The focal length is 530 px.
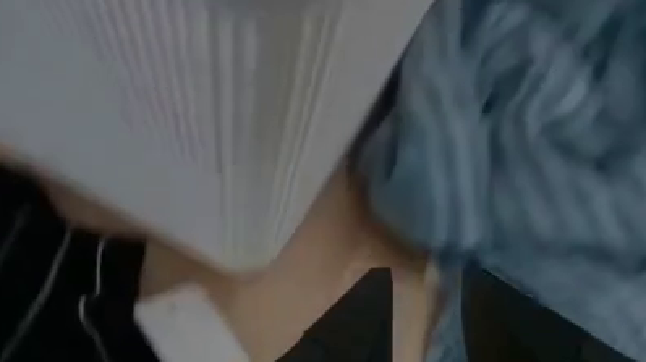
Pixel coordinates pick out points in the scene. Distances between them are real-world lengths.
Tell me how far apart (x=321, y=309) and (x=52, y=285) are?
0.412 feet

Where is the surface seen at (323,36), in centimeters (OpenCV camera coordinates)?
(0.0, -3.2, 11.9)

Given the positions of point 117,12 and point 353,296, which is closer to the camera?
point 353,296

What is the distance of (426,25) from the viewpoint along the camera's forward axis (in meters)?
0.283

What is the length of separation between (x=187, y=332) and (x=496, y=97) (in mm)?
209

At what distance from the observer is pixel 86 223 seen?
10.83 inches

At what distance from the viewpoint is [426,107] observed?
26.8 cm

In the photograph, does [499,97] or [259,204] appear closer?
[259,204]

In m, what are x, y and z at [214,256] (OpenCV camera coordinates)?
(-0.050, 0.035, 0.251)

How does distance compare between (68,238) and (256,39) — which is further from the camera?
(68,238)

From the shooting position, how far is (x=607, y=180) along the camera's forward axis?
266 millimetres

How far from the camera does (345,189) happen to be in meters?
0.308

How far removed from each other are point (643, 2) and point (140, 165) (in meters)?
0.353

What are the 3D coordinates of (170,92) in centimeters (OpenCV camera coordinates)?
(-3.9, -2.3, 14.1)

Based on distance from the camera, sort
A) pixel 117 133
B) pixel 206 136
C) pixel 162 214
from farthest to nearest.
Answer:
1. pixel 162 214
2. pixel 117 133
3. pixel 206 136

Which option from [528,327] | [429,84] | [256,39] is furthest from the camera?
[429,84]

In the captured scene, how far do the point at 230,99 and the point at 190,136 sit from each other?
3.0cm

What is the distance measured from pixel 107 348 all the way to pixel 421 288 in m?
0.157

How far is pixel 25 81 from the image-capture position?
193mm

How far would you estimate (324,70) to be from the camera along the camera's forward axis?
13.6cm

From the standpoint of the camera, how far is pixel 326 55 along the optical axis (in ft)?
0.422

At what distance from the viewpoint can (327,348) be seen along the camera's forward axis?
0.230 feet

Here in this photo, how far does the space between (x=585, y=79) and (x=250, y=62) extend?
258mm
